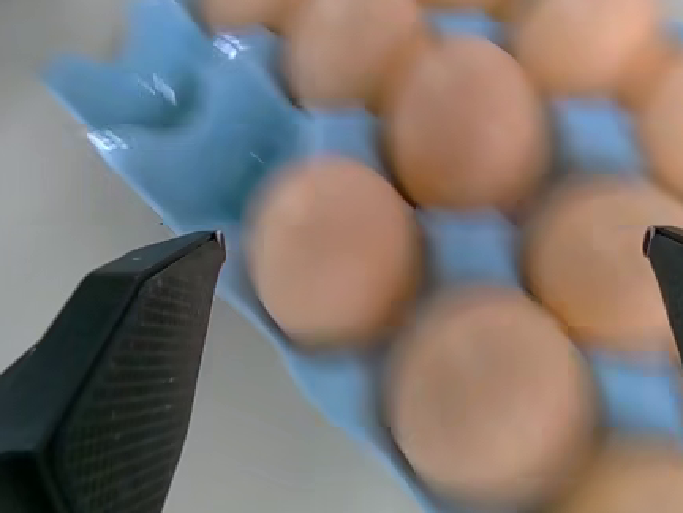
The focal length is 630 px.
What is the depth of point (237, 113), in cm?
19.1
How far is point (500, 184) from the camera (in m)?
0.163
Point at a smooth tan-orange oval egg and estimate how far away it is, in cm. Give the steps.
Position in the image: (467, 129)
Opposite edges: (386, 122), (546, 122)
Size in the image = 546 - 386 = 160 px
Actual size ≈ 4.4 cm
Depth = focal length × actual size / size in the image = 630 × 4.4 / 160 = 17.3 cm
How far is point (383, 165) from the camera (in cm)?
17.6
